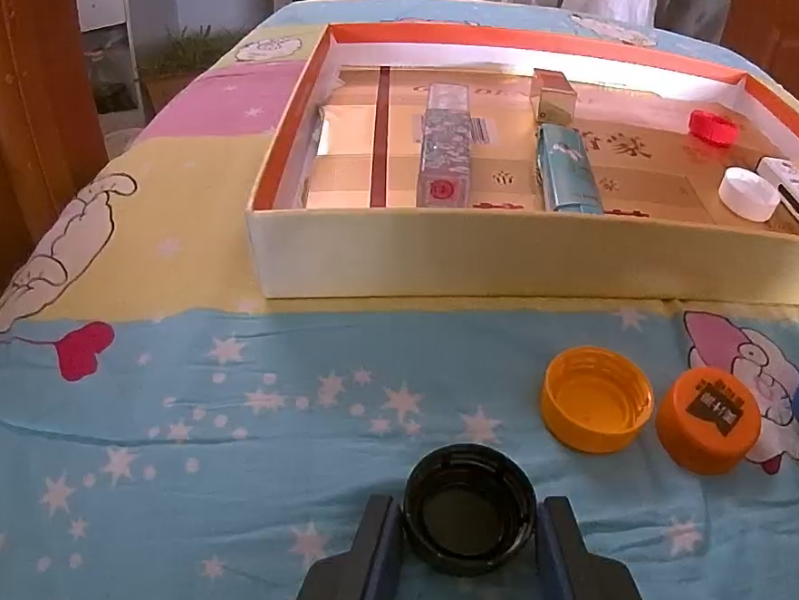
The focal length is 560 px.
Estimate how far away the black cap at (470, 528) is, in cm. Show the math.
Actual size ≈ 3.0 cm
Edges: (470, 444), (470, 577)
Apparent size = 577 - 444 = 133 px
Distance = focal length * actual size / apparent size = 560 * 3.0 / 133 = 12.6 cm
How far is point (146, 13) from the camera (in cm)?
130.6
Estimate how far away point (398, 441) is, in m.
0.141
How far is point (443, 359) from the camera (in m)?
0.161
